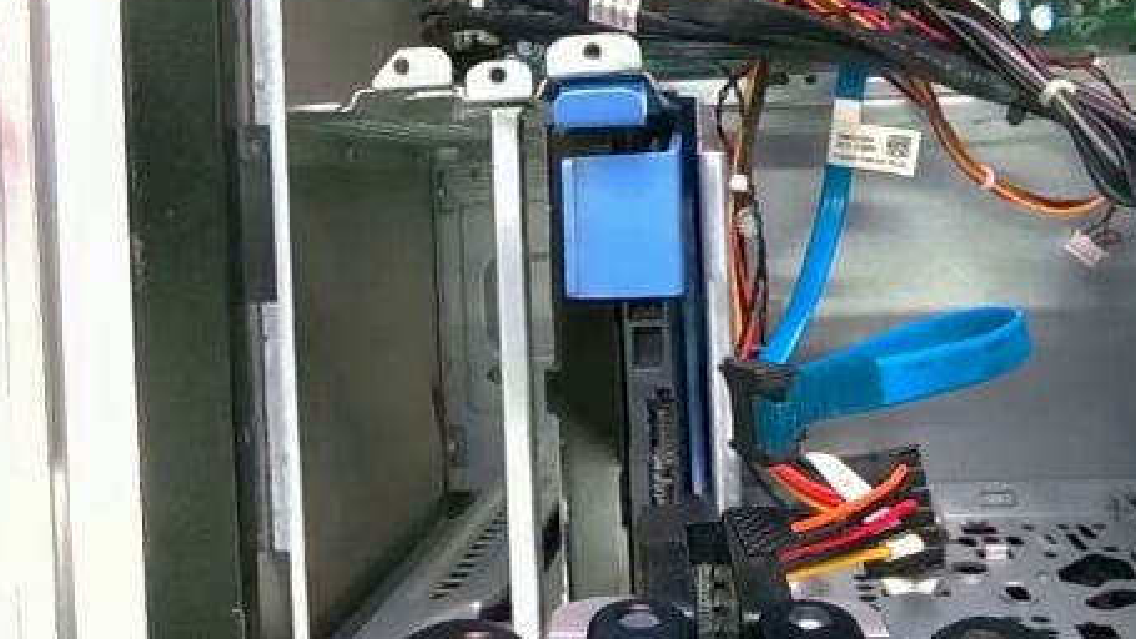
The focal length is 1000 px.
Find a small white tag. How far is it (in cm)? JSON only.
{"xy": [867, 148], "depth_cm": 27.4}
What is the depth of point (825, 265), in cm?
27.2
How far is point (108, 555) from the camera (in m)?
0.359
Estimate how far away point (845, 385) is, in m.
0.215
